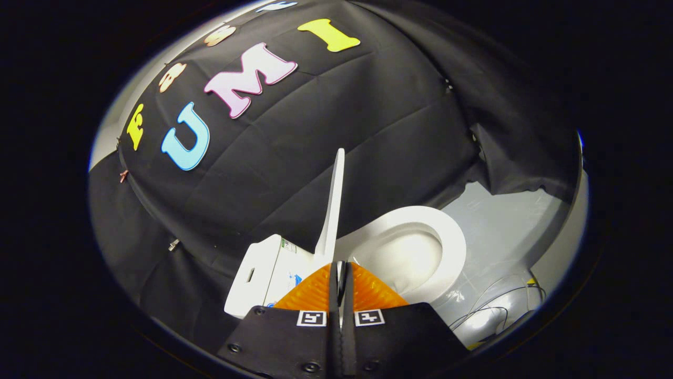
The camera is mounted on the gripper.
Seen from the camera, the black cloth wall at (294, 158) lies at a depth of 68 centimeters.
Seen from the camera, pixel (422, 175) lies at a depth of 80 centimeters.
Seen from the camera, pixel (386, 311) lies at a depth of 7 centimeters.
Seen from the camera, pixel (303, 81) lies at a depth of 52 centimeters.
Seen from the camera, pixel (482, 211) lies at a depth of 58 centimeters.
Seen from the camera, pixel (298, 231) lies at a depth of 85 centimeters.
